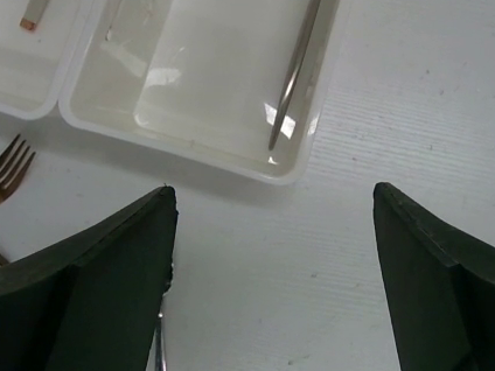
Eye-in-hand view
> Give me the depth of the silver fork at (312, 15). A rough figure will do. Tell me briefly.
The silver fork at (312, 15) sits 351 mm from the camera.
> Before grasping the silver fork at (312, 15), should you move the gripper right? Reply YES or NO.
YES
